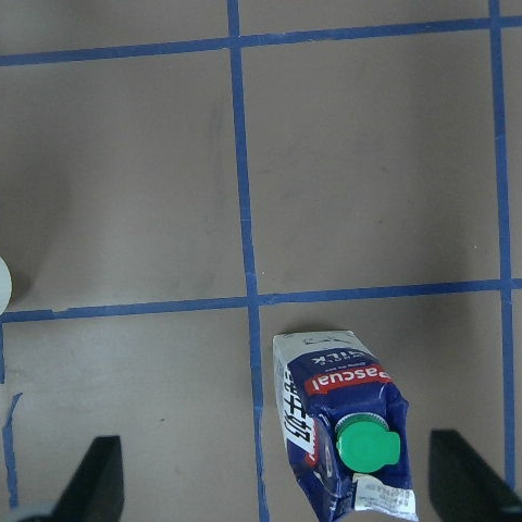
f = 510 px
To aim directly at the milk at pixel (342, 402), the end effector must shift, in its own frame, down.
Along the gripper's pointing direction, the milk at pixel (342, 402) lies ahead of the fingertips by 14 centimeters.
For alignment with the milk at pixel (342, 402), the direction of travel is right.
